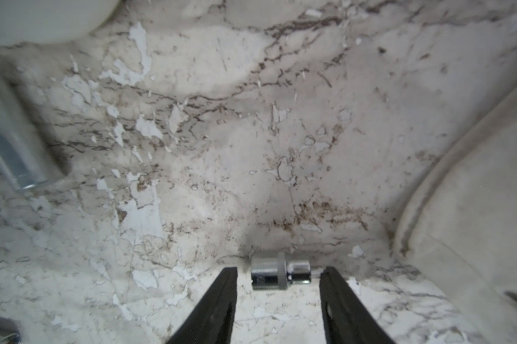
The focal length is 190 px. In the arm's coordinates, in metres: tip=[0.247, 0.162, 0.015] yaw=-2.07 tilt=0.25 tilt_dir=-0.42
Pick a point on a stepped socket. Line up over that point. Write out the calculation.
Stepped socket: pixel (279, 275)
Going straight down, the gripper lands at: (274, 281)
Gap right in the picture ≈ 0.002 m
Gap up in the picture ≈ 0.005 m
Picture right, in the arm's axes = (cos(yaw), sin(yaw)) = (cos(-2.07), sin(-2.07)) = (-0.479, -0.878)
Picture up, in the arm's axes = (-sin(yaw), cos(yaw)) = (0.878, -0.479)
Move = gap right * picture right + gap up * picture up = 0.002 * (-0.479, -0.878) + 0.005 * (0.878, -0.479) = (0.003, -0.004) m
Target = tip + move = (0.247, 0.162) + (0.003, -0.004) = (0.250, 0.158) m
Distance to move = sqrt(0.003^2 + (-0.004)^2) = 0.005 m
Already lined up (within 0.02 m)? 0.005 < 0.02, so yes
